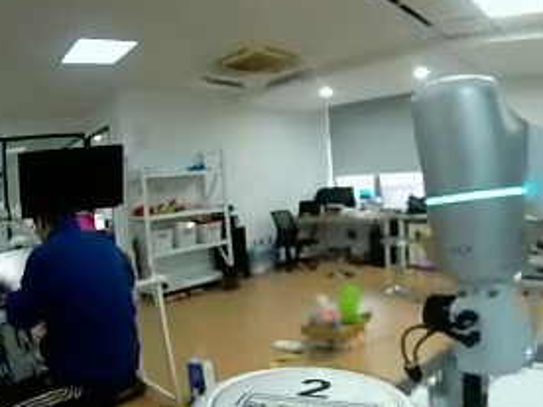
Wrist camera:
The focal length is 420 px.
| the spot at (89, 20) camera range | 2.90 m. |
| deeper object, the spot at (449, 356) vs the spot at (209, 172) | The spot at (209, 172). |
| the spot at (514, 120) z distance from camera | 0.34 m. |
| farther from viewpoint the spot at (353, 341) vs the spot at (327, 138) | The spot at (327, 138). |
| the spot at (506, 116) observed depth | 0.33 m. |
